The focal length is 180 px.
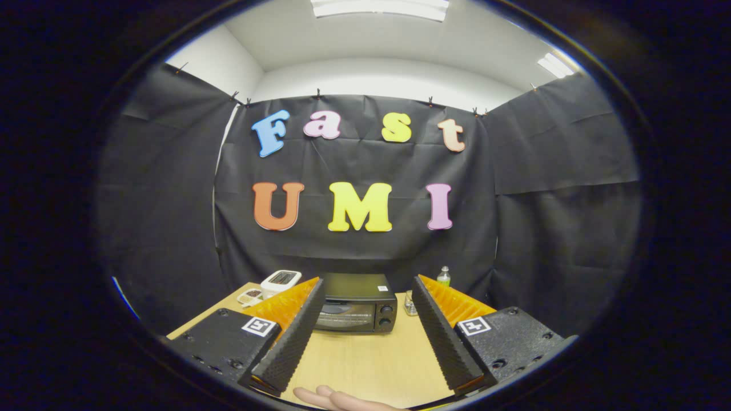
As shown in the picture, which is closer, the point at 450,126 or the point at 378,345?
the point at 378,345

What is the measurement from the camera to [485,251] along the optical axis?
1.056 meters

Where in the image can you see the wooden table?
(365, 359)

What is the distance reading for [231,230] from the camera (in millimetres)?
908

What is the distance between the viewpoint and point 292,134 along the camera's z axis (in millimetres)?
1055

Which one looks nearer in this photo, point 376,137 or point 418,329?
point 418,329

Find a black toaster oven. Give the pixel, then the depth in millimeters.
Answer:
[358,310], 508 millimeters

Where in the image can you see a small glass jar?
(409, 305)

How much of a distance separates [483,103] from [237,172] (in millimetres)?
2161

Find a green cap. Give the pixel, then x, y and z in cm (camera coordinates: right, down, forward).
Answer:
(444, 277), at (34.9, 37.7, 77.0)

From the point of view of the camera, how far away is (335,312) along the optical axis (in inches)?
19.70

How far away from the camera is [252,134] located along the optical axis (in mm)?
1016

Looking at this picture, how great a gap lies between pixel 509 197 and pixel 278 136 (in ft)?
5.371

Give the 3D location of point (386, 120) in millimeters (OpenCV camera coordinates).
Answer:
(111, -690, 1128)

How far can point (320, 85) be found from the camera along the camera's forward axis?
3.685 feet

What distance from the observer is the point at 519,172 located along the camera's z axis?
86.7cm

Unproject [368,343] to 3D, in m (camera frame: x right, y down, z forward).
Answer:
(-0.010, 0.574, 0.496)

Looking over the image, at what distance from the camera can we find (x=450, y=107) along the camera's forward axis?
3.845 feet

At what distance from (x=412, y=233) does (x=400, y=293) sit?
1.383ft

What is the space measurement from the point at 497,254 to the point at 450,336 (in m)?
1.336
